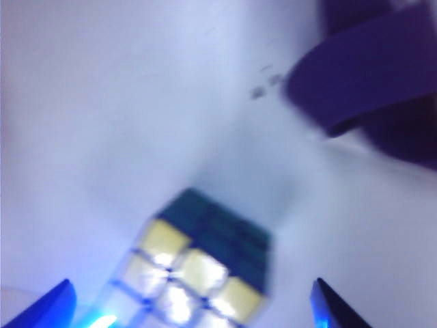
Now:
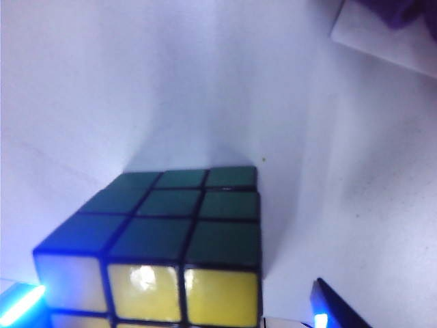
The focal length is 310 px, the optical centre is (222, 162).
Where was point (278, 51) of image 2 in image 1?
[286, 139]
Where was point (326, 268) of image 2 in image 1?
hidden
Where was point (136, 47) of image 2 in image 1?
[196, 137]
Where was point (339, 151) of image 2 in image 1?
[332, 204]
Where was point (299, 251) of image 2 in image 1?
[310, 281]
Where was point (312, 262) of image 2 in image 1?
hidden
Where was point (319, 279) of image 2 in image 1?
on the gripper
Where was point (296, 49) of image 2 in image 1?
[298, 137]
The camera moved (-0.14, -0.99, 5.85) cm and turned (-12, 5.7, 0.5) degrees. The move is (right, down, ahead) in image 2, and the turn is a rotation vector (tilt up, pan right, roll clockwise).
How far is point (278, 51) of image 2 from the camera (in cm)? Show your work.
Match in image 1: (286, 139)
Lens distortion: small
Without the rotation = (286, 139) rotated by (12, -5.7, -0.5) degrees = (256, 72)
Disparity in x = 256 - 278 = -22 px
Pixels from centre = 256 - 222 = 34 px
Depth = (focal length × move right - pixels from centre × move ahead) / disparity = (310 × (-0.14) - 34 × 5.85) / (-22) = (-43.4 - 198.9) / (-22) = -242.3 / (-22) = 11.0 cm
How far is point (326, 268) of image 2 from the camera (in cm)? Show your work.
Match in image 1: hidden, so can't triangulate
Depth ≈ 14.0 cm
